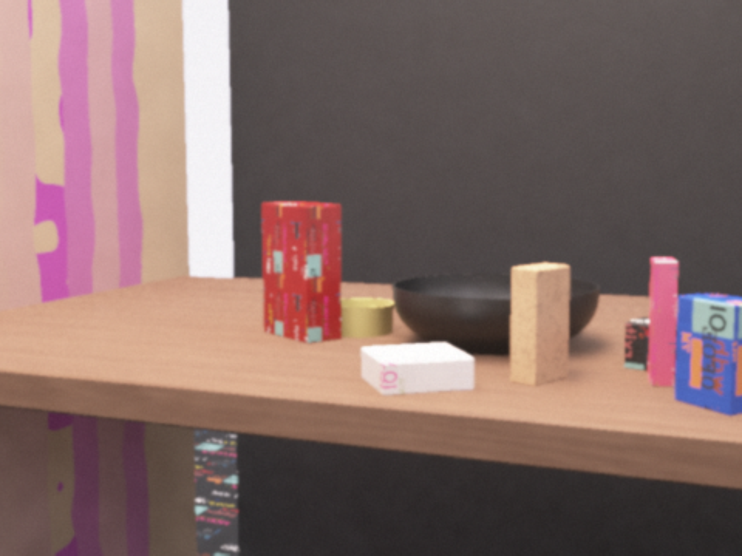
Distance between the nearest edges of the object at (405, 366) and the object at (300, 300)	141 millimetres
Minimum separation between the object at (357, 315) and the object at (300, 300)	5 millimetres
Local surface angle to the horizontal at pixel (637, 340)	90 degrees
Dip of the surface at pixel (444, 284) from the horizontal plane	84 degrees
